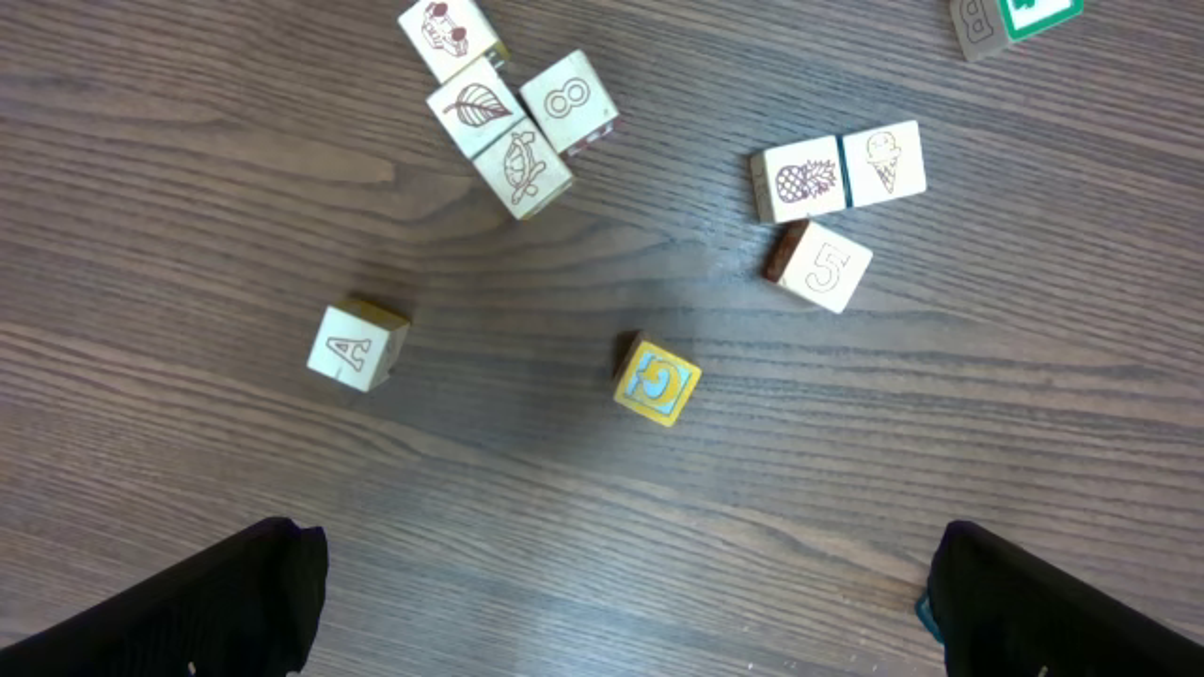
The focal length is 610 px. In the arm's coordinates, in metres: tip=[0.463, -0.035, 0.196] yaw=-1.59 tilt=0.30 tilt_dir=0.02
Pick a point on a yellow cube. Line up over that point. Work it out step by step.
Yellow cube: pixel (659, 377)
Spot straight below the gripper: (606, 346)
Error right in the image ≈ 0.023 m
Error up in the image ≈ -0.008 m
Image right, in the arm's axes = (cos(yaw), sin(yaw)) = (cos(-1.59), sin(-1.59)) = (-0.019, -1.000)
Image up, in the arm's axes = (-sin(yaw), cos(yaw)) = (1.000, -0.019)
Move = error right × image right + error up × image up = 0.023 × (-0.019, -1.000) + (-0.008) × (1.000, -0.019) = (-0.008, -0.023) m
New position = tip + move = (0.463, -0.035) + (-0.008, -0.023) = (0.455, -0.058) m
Distance to move = √((-0.008)² + (-0.023)²) = 0.024 m
Already lined up (within 0.02 m)? 0.024 ≥ 0.02, so no
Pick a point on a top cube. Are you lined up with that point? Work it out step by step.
Top cube: pixel (454, 53)
Spot straight below the gripper: (606, 346)
Error right in the image ≈ -0.063 m
Error up in the image ≈ 0.124 m
Image right, in the arm's axes = (cos(yaw), sin(yaw)) = (cos(-1.59), sin(-1.59)) = (-0.019, -1.000)
Image up, in the arm's axes = (-sin(yaw), cos(yaw)) = (1.000, -0.019)
Move = error right × image right + error up × image up = -0.063 × (-0.019, -1.000) + 0.124 × (1.000, -0.019) = (0.125, 0.061) m
New position = tip + move = (0.463, -0.035) + (0.125, 0.061) = (0.588, 0.026) m
Distance to move = √(0.125² + 0.061²) = 0.139 m
Lined up (within 0.02 m)? 0.139 ≥ 0.02, so no
